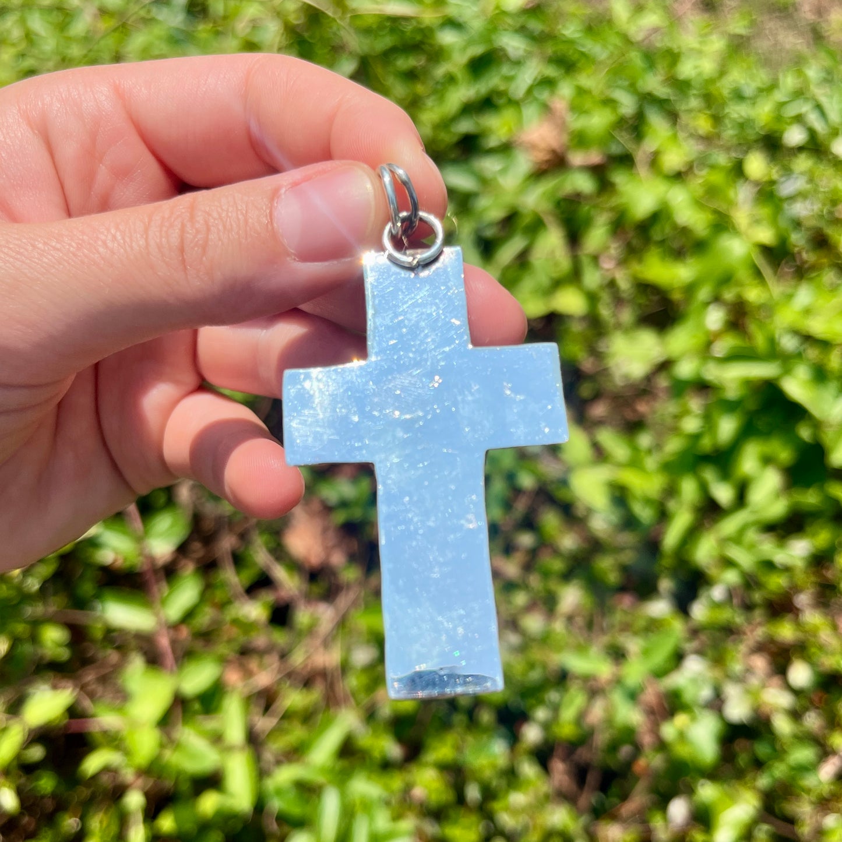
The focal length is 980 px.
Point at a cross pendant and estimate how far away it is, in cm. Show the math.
Pixel: (427, 461)
Endpoints: (418, 268), (444, 693)
Size in pixels = √((444 - 418)² + (693 - 268)²) = 426 px
Real size ≈ 6.9 cm
Depth = focal length · real size / size in pixels = 980 · 6.9 / 426 = 15.9 cm
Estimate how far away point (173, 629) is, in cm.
23.6
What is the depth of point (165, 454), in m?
0.205
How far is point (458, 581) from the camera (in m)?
0.156
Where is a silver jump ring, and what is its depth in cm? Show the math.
Pixel: (393, 200)
Endpoints: (391, 164), (408, 236)
Size in pixels = √((408 - 391)² + (236 - 164)²) = 74 px
Real size ≈ 1.2 cm
Depth = focal length · real size / size in pixels = 980 · 1.2 / 74 = 15.9 cm
